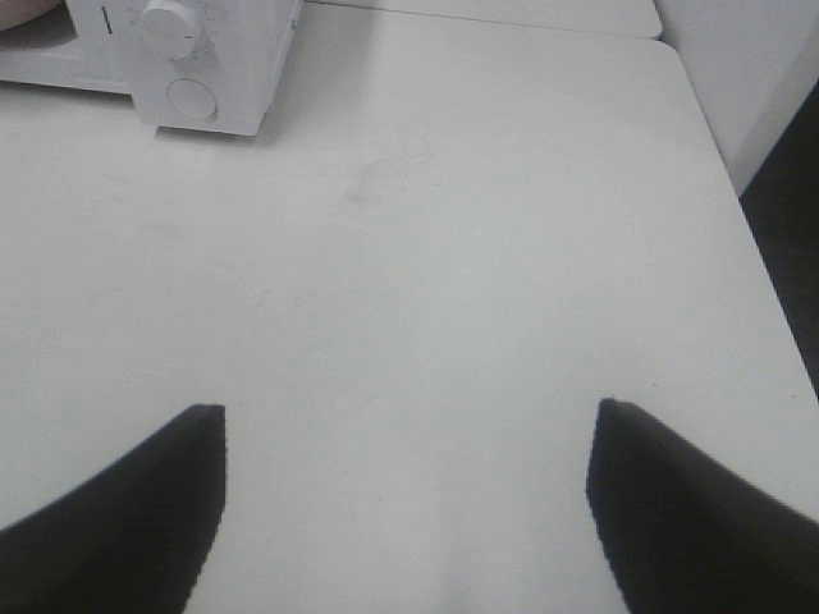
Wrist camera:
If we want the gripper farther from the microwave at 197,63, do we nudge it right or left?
Right
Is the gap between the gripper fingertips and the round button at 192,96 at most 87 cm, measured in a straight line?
Yep
